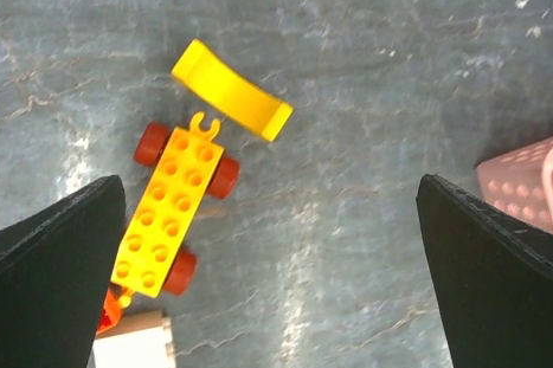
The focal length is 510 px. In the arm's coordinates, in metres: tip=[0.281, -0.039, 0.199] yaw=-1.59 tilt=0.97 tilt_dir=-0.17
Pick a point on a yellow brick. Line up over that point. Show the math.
Yellow brick: at (190, 159)
Where the gripper would land: (212, 173)
Gap right in the image: about -0.013 m
Gap up in the image: about 0.009 m
Image right, in the arm's axes = (cos(yaw), sin(yaw)) = (cos(-1.59), sin(-1.59)) = (-0.019, -1.000)
Image up, in the arm's axes = (-sin(yaw), cos(yaw)) = (1.000, -0.019)
Move = gap right * image right + gap up * image up = -0.013 * (-0.019, -1.000) + 0.009 * (1.000, -0.019) = (0.009, 0.013) m
Goal = tip + move = (0.281, -0.039) + (0.009, 0.013) = (0.290, -0.026) m
Distance to move = sqrt(0.009^2 + 0.013^2) = 0.016 m
Already lined up (within 0.02 m)? 0.016 < 0.02, so yes
